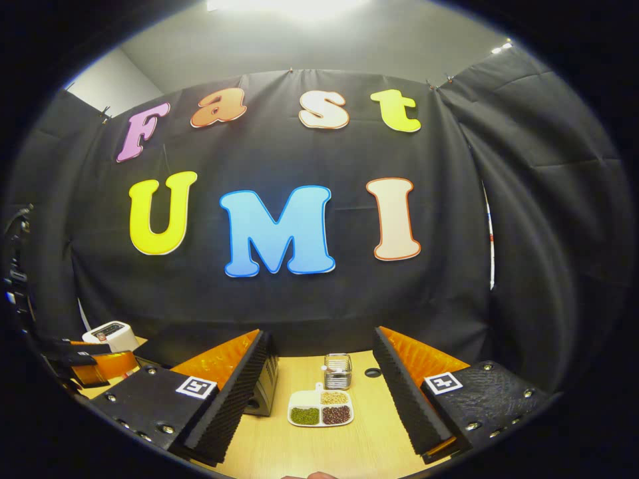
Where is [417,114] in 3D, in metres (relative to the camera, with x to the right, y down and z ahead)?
(0.451, -0.652, 0.738)

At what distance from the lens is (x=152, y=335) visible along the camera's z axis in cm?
55.9

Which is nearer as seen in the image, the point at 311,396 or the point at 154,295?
the point at 311,396

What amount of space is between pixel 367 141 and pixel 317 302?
0.672 meters

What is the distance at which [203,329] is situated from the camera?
2.032 ft

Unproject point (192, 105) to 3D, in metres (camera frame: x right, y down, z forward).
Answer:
(-0.556, -0.680, 0.631)

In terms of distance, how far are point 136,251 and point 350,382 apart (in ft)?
2.868

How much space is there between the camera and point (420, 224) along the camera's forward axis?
0.706 meters

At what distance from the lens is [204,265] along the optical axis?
24.84 inches

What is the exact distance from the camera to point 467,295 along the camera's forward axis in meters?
0.677

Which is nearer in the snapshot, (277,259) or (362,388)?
(362,388)

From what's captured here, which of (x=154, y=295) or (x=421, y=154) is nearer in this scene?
(x=154, y=295)

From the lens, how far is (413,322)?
68.9 centimetres

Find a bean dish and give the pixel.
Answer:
(320, 414)

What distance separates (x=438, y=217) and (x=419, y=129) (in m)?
0.441

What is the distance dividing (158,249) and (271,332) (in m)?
0.517

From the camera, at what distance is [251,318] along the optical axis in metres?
0.641

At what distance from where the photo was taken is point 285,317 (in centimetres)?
65.3
